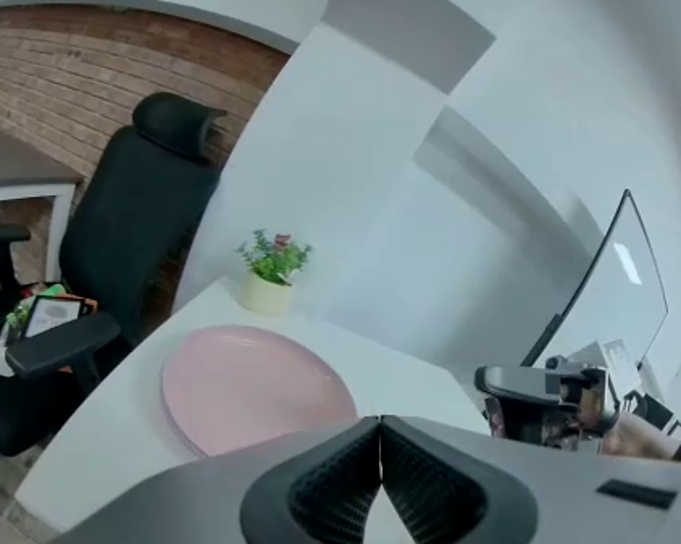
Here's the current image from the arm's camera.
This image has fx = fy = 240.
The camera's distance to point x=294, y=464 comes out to 6cm.
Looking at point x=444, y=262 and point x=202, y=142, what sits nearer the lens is point x=202, y=142.
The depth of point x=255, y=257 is 53cm.
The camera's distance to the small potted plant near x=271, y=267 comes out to 54cm.
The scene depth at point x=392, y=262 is 87cm.
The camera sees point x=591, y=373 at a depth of 15cm.
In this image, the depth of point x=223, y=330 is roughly 36cm.
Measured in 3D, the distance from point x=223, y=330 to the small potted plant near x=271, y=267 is 21cm.
